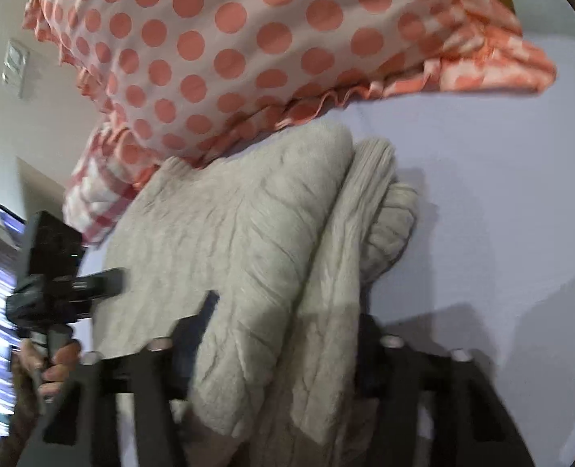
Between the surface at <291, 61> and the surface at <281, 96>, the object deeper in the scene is the surface at <281, 96>.
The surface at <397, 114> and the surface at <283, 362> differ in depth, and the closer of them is the surface at <283, 362>.
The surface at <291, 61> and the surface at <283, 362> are twenty-one centimetres apart.
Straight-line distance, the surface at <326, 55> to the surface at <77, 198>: fifty-three centimetres.
